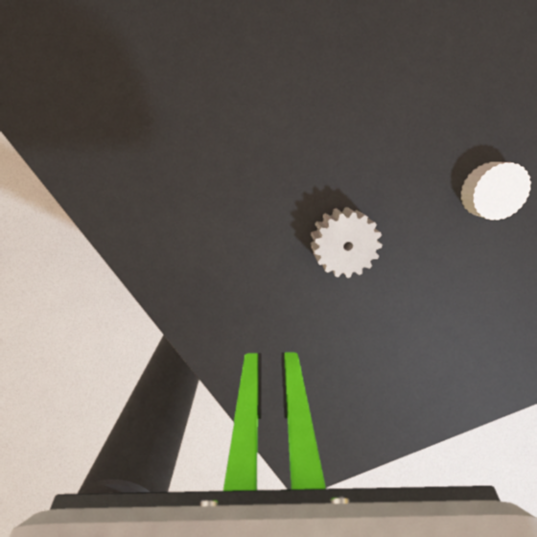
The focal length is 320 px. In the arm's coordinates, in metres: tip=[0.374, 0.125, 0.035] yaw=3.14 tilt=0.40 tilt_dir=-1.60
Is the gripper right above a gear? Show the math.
Gear: pixel (342, 233)
Where the gripper would land: (267, 261)
Offset right in the picture: about 0.054 m
Offset up in the picture: about 0.027 m
Picture right, in the arm's axes = (cos(yaw), sin(yaw)) = (cos(3.14), sin(3.14)) = (-1.000, 0.002)
Picture up, in the arm's axes = (-sin(yaw), cos(yaw)) = (-0.002, -1.000)
Move = offset right * picture right + offset up * picture up = 0.054 * (-1.000, 0.002) + 0.027 * (-0.002, -1.000) = (-0.054, -0.027) m
Goal = tip + move = (0.374, 0.125) + (-0.054, -0.027) = (0.320, 0.098) m
Distance to move = sqrt((-0.054)^2 + (-0.027)^2) = 0.060 m
Lined up (within 0.02 m)? 0.060 >= 0.02, so no
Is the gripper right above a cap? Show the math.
Cap: pixel (496, 190)
Where the gripper would land: (267, 261)
Offset right in the picture: about 0.162 m
Offset up in the picture: about 0.053 m
Picture right, in the arm's axes = (cos(yaw), sin(yaw)) = (cos(3.14), sin(3.14)) = (-1.000, 0.002)
Picture up, in the arm's axes = (-sin(yaw), cos(yaw)) = (-0.002, -1.000)
Move = offset right * picture right + offset up * picture up = 0.162 * (-1.000, 0.002) + 0.053 * (-0.002, -1.000) = (-0.162, -0.053) m
Goal = tip + move = (0.374, 0.125) + (-0.162, -0.053) = (0.212, 0.072) m
Distance to move = sqrt((-0.162)^2 + (-0.053)^2) = 0.170 m
Lined up (within 0.02 m)? 0.170 >= 0.02, so no
